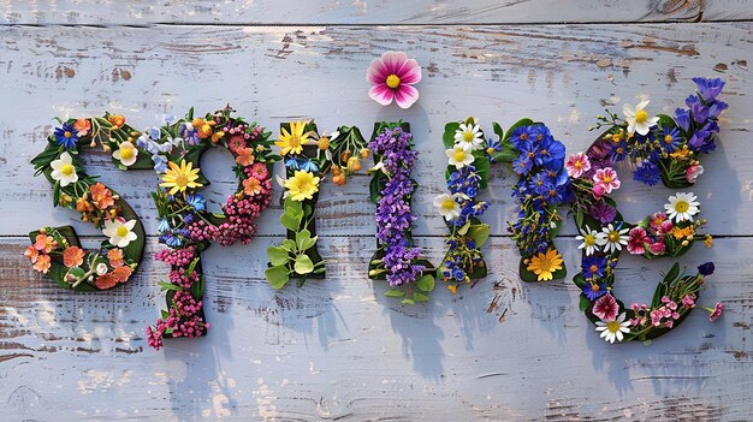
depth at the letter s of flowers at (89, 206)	132 centimeters
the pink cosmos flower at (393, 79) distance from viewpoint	131 centimeters
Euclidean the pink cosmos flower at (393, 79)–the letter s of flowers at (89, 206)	39 centimeters
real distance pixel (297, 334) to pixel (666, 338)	45 centimeters
